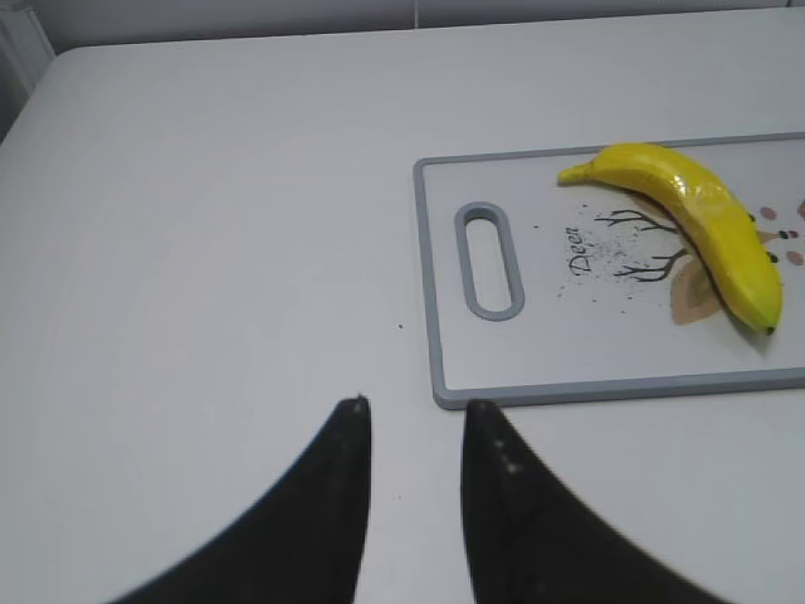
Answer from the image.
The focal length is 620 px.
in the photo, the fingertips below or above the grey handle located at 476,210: below
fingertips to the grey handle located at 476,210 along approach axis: 35 cm
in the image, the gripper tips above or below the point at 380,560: above
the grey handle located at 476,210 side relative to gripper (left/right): right
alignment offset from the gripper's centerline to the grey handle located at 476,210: 5 cm to the right and 4 cm down
